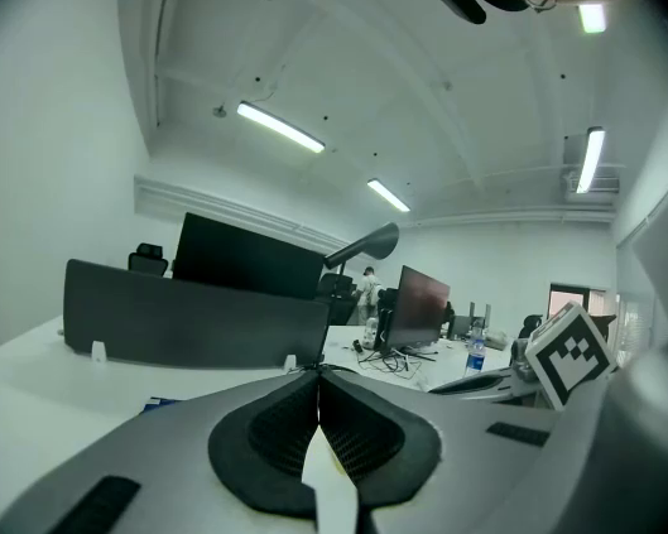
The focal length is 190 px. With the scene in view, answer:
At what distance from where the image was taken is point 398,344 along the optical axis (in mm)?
808

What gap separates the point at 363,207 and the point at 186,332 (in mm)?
4596

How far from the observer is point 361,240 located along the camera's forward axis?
0.665 metres

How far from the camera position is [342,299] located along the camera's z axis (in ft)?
5.938

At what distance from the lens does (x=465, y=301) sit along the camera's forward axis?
3.280 metres

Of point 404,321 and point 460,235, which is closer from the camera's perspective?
point 404,321

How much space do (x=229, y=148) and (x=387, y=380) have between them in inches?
150.57

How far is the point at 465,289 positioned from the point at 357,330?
300.3 cm

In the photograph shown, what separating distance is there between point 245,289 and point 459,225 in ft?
14.290

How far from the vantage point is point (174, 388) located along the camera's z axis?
1.020 feet

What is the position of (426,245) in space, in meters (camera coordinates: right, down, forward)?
(2.047, -0.486, 4.050)

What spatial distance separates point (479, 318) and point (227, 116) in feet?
15.980

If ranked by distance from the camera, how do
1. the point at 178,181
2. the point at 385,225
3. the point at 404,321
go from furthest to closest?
the point at 178,181 > the point at 404,321 > the point at 385,225

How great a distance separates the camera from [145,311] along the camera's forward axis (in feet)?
1.113

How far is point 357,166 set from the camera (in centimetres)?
333.3

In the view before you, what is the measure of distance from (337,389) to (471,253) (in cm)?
431.3

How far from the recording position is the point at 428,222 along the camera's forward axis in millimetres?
3968

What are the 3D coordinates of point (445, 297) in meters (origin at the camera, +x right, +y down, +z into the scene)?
(0.698, 0.183, 1.106)

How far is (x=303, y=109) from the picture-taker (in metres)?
2.247

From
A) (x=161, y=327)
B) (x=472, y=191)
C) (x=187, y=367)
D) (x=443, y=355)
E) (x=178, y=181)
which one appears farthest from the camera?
(x=472, y=191)

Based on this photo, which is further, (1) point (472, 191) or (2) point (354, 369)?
(1) point (472, 191)

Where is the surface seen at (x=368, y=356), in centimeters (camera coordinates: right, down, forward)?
(17.9, 45.4, 90.5)

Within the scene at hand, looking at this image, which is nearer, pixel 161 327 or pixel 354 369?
pixel 161 327
